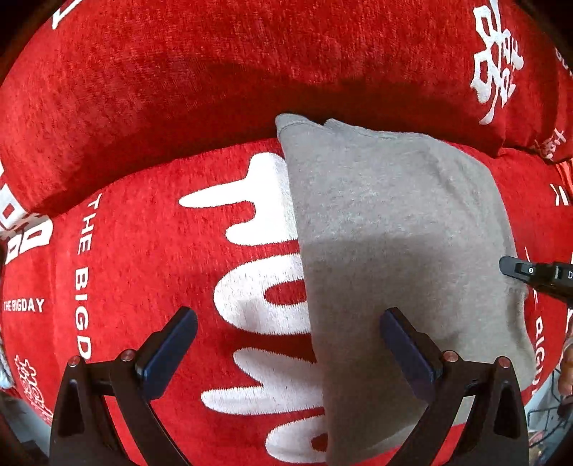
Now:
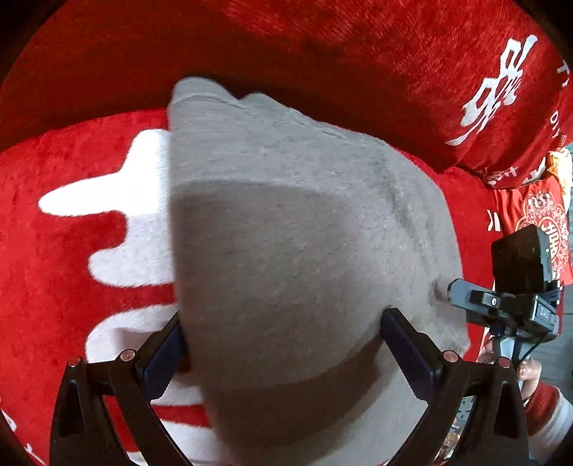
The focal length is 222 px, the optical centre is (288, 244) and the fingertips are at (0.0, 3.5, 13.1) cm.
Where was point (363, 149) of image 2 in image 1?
[411, 143]
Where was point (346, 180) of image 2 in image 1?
[400, 167]
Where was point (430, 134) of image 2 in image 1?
[462, 120]
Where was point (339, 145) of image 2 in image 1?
[394, 145]
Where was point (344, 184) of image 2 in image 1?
[399, 170]
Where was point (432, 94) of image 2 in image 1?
[441, 87]
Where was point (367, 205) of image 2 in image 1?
[417, 183]
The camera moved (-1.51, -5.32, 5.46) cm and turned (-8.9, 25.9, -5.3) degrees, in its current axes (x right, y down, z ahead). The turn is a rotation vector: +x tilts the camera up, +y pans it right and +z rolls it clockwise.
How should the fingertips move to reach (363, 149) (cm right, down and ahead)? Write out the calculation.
Same point in image 1: (411, 143)
Lens distortion: too large to triangulate
Estimated depth: about 12.8 cm
Right of the camera: about 4.8 cm
Down from the camera: about -6.2 cm
From the fingertips = (right, down, depth) - fingertips = (4.8, -6.2, 12.8) - (0.0, 3.5, 13.1) = (4.8, -9.7, -0.3) cm
Would the fingertips close on that exact spot? no
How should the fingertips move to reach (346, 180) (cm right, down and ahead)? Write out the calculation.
Same point in image 1: (400, 167)
Lens distortion: too large to triangulate
Estimated depth: about 11.8 cm
Right of the camera: about 3.2 cm
Down from the camera: about -3.6 cm
From the fingertips = (right, down, depth) - fingertips = (3.2, -3.6, 11.8) - (0.0, 3.5, 13.1) = (3.2, -7.1, -1.3) cm
Would the fingertips close on that exact spot? no
